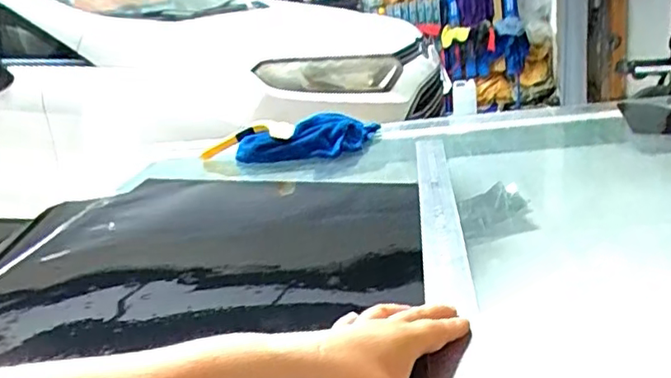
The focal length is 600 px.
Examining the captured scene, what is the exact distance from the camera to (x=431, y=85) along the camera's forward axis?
86.60 inches

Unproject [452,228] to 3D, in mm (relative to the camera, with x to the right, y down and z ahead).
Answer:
(111, 37, 564)

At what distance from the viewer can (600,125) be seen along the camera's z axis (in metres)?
0.89

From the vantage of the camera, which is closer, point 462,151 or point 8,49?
point 462,151

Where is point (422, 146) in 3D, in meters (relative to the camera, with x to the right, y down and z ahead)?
(0.127, -0.062, 0.872)

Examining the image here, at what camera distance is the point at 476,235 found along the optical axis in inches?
99.44

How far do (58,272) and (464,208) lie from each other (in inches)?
70.86

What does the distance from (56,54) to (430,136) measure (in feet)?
4.66

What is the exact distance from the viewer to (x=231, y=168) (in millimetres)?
941

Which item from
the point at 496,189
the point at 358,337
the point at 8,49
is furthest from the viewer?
the point at 496,189

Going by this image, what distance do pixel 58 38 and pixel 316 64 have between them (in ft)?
2.68

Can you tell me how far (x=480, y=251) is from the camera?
259.0 centimetres

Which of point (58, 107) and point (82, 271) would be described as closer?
point (82, 271)

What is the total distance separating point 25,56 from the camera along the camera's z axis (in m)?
1.94

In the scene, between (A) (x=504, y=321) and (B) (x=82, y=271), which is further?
(A) (x=504, y=321)

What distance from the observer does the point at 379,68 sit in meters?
1.96

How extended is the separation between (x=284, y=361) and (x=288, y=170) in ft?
1.98

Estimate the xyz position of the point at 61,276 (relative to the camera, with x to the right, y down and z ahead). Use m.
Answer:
(-0.475, 0.152, 1.032)

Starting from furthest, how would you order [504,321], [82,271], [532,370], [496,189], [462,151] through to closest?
1. [496,189]
2. [504,321]
3. [532,370]
4. [82,271]
5. [462,151]

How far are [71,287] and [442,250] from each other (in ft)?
2.59

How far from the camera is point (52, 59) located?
1844 millimetres

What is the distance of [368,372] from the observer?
0.988 feet

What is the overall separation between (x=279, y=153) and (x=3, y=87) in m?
1.57
